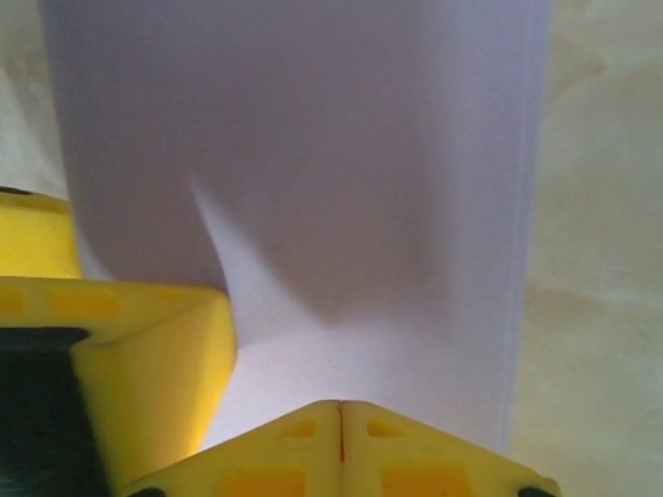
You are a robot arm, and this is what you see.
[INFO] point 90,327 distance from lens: 7.1 cm
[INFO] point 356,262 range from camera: 9.7 cm
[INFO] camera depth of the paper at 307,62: 9.2 cm
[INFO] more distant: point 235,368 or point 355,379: Point 235,368
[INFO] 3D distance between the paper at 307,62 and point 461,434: 6.7 cm
